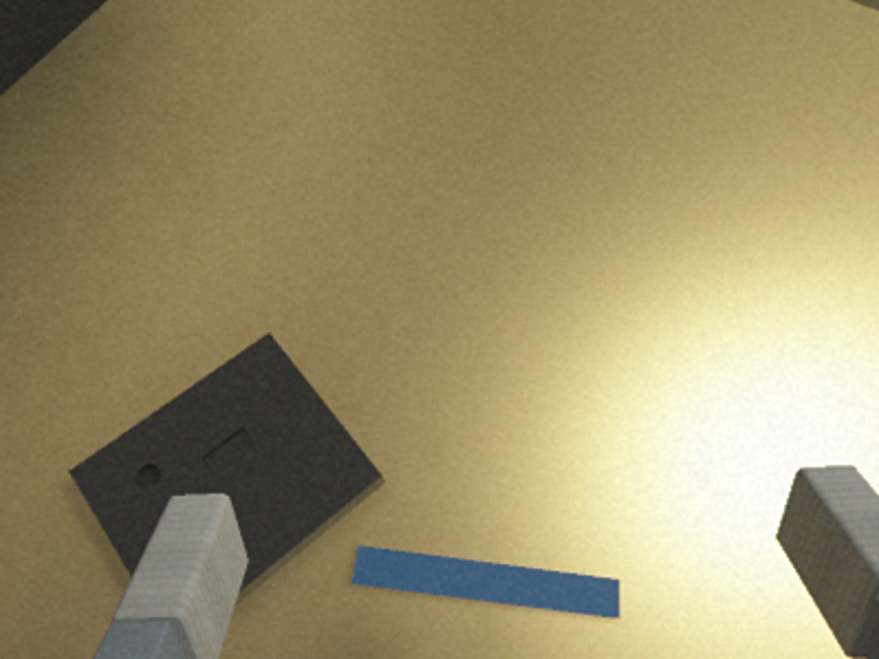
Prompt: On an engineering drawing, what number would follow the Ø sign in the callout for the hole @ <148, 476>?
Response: 1.0 centimeters

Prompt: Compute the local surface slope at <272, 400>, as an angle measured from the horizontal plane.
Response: 0°

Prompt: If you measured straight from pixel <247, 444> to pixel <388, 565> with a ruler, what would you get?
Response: 7.6 centimeters

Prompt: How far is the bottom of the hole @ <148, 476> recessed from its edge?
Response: 0.6 centimeters

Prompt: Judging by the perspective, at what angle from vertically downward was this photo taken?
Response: 24°

